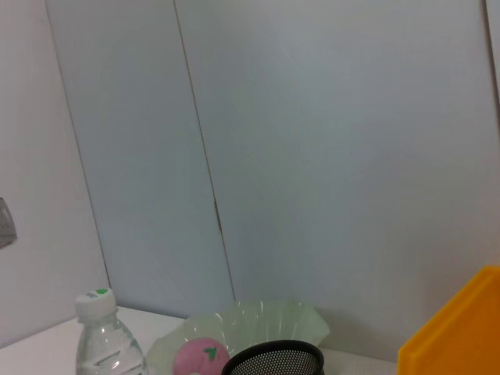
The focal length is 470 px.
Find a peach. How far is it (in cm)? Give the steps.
Position in the image: (201, 358)
Edges: (175, 356), (229, 356)
Apparent size = 229 - 175 = 54 px
Real size ≈ 6.3 cm
Distance = focal length * real size / apparent size = 470 * 6.3 / 54 = 54.8 cm
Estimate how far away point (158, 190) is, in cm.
79.3
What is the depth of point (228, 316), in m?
0.667
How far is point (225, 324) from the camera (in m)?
0.657
